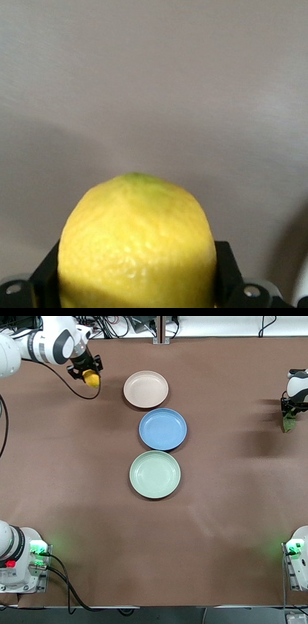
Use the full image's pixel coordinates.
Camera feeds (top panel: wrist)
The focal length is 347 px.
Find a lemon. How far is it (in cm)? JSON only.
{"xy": [137, 262], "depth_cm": 10.9}
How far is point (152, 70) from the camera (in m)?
0.227
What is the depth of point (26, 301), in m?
0.105
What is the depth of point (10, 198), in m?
0.225
